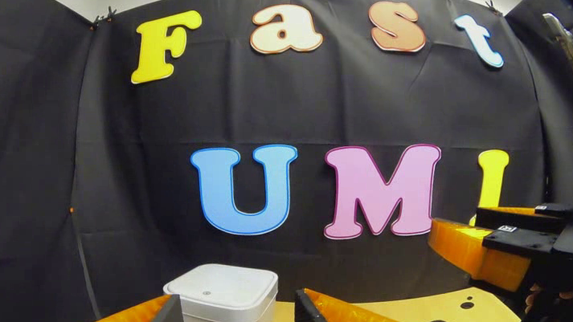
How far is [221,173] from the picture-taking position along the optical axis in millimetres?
787

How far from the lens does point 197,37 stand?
2.589ft

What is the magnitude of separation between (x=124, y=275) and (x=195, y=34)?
1081mm

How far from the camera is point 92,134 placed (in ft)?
2.426

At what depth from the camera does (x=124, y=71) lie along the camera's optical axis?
815 millimetres

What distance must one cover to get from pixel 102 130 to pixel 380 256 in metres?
1.102

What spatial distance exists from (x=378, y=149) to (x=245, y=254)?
57.4cm

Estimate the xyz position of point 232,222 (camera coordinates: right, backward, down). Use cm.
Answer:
(-16.9, -79.3, 22.7)

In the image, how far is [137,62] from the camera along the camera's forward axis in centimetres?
81.3

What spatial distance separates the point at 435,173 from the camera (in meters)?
0.717

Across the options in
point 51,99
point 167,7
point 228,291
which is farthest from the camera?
point 167,7

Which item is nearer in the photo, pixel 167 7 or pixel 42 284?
pixel 42 284

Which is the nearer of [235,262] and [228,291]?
[228,291]

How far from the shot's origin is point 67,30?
2.052 feet

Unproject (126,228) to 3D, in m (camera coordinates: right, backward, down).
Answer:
(-0.588, -0.797, 0.292)

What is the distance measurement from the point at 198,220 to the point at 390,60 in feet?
2.892

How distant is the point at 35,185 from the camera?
0.526 m

